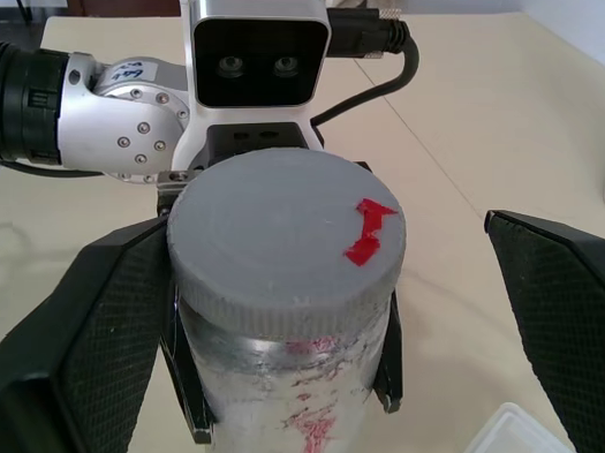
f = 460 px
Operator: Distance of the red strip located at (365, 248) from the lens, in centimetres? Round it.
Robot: That's 8 cm.
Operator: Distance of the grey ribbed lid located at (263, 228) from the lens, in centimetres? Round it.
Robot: That's 9 cm.
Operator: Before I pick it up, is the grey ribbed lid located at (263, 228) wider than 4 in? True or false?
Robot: false
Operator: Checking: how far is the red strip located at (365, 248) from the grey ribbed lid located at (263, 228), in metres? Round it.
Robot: Looks like 0.02 m.
